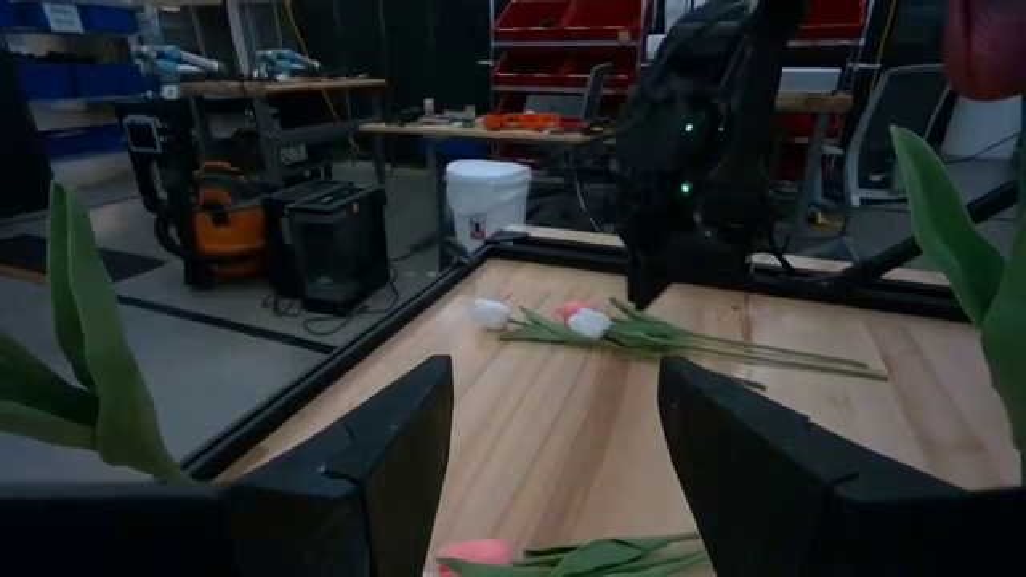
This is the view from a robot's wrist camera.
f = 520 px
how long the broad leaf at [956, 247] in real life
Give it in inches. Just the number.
2.3
